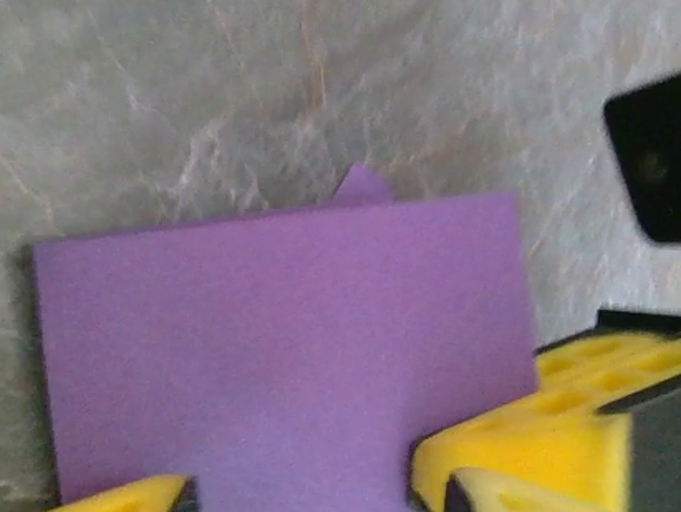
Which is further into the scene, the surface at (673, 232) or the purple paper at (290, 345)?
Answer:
The surface at (673, 232)
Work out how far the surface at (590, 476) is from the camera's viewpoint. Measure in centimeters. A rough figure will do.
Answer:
11cm
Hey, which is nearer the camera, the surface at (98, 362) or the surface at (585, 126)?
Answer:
The surface at (98, 362)
